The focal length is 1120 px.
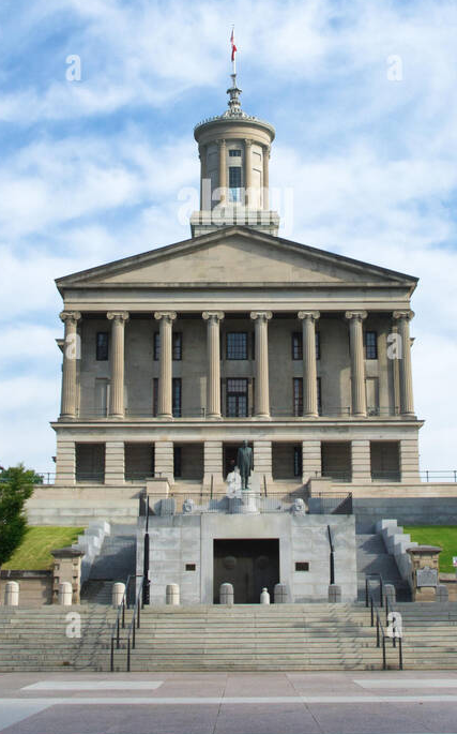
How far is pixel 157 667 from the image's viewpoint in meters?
29.5

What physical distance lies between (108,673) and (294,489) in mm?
43906

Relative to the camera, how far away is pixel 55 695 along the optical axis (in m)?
21.0

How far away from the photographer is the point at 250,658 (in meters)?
29.9

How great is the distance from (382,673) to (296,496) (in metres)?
40.5

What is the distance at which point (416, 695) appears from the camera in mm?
20557

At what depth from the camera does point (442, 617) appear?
33794 millimetres

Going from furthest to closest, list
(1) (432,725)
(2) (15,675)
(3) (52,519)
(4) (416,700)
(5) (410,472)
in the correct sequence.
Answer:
1. (5) (410,472)
2. (3) (52,519)
3. (2) (15,675)
4. (4) (416,700)
5. (1) (432,725)

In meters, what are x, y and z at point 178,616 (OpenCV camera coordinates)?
(-1.49, 7.36, 34.26)

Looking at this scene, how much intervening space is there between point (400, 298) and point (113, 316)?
1971cm

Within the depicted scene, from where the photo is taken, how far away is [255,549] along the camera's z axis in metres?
48.0

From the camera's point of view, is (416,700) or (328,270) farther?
(328,270)

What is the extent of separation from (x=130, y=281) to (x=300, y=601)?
1473 inches

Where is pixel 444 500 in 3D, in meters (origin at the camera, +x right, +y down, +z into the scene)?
(11.79, 7.24, 62.14)

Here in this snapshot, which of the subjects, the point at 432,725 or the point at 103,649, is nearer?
the point at 432,725

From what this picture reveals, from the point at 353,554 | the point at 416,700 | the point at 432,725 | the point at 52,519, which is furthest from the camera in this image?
the point at 52,519

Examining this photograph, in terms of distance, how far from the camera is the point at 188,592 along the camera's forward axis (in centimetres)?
4491

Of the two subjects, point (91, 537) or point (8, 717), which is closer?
point (8, 717)

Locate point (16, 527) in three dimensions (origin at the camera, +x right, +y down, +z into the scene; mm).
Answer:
(-8794, 6617, 47573)

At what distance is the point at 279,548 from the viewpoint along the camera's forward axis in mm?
46216

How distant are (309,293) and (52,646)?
49.3m

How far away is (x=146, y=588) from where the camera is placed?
43.1 meters

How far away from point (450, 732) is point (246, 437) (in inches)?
2371
